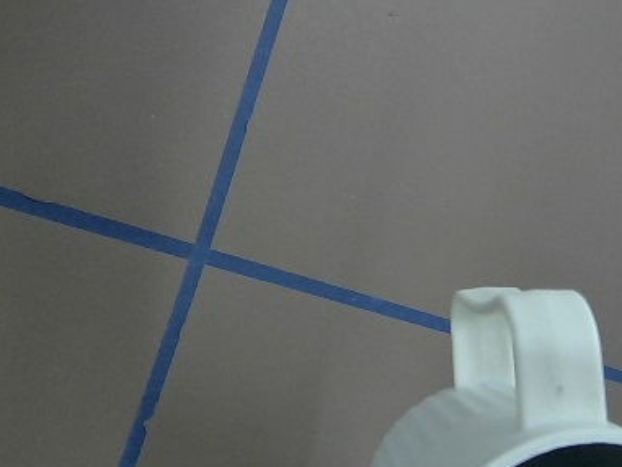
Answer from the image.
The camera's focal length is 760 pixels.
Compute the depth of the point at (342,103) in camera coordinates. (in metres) Approximately 0.488 metres
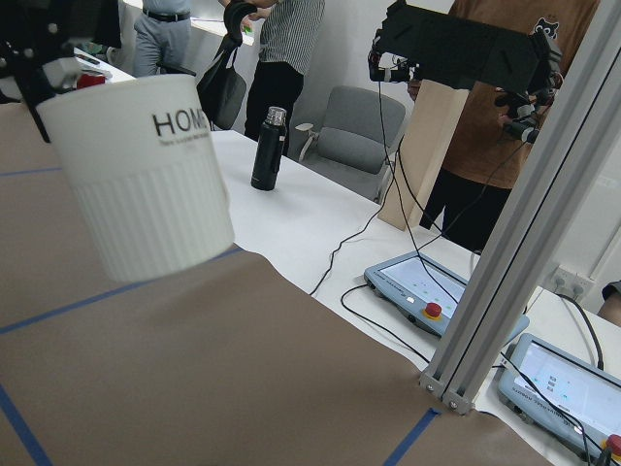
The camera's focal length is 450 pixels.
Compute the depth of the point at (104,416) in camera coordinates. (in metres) Approximately 0.442 metres
